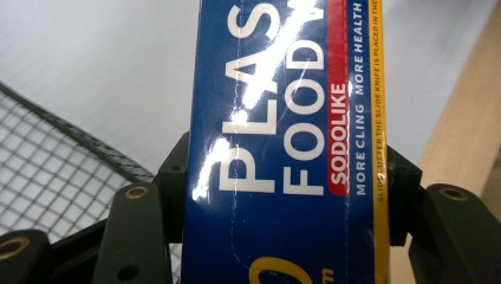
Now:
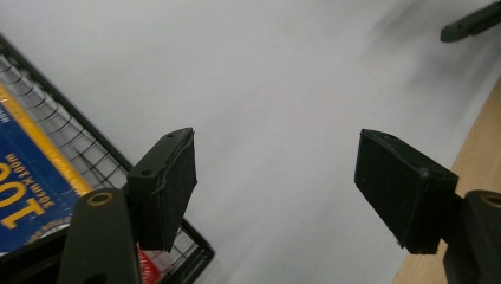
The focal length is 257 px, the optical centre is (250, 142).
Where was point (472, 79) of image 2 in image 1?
[467, 7]
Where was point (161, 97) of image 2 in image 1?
[156, 93]
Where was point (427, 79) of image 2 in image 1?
[416, 19]
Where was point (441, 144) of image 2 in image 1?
[433, 86]
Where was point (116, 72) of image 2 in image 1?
[111, 78]
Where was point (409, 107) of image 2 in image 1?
[398, 53]
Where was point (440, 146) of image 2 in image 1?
[432, 87]
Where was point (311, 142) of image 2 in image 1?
hidden
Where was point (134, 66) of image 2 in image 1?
[125, 69]
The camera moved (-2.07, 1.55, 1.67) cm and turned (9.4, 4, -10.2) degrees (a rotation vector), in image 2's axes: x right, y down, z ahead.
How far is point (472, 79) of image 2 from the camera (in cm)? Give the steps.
Match in image 1: (467, 7)
Lens distortion: small
With the camera's turn undone = (467, 7) rotated by (-9.4, -4, 10.2) degrees = (442, 96)
Parallax in x = 442 - 472 = -30 px
Pixels from centre = 442 - 250 = 192 px
Depth = (focal length * move right - pixels from centre * move ahead) / parallax = (257 * (-2.07) - 192 * 1.67) / (-30) = (-531.99 - 320.64) / (-30) = -852.63 / (-30) = 28.4 cm
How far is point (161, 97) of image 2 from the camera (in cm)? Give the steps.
Match in image 1: (156, 93)
Lens distortion: small
With the camera's turn undone = (156, 93) rotated by (-9.4, -4, 10.2) degrees = (144, 117)
Parallax in y = 117 - 97 = 20 px
Pixels from centre = 117 - 142 = -25 px
Depth = (focal length * move down - pixels from centre * move ahead) / parallax = (257 * 1.55 - (-25) * 1.67) / 20 = (398.35 - (-41.75)) / 20 = 440.1 / 20 = 22.0 cm
